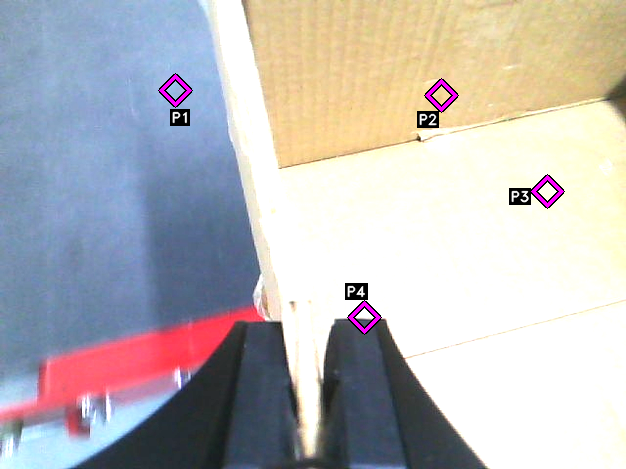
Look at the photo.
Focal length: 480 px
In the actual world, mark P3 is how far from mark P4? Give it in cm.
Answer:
Close to 16.0 cm.
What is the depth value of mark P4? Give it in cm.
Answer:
29.0 cm or so.
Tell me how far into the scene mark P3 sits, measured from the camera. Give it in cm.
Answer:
Its depth is about 33.7 cm.
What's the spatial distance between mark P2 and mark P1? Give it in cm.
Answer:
38.6 cm or so.
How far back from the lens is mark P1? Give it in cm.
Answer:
Around 60.1 cm.
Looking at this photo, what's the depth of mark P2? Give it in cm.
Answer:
Looks like 31.3 cm.
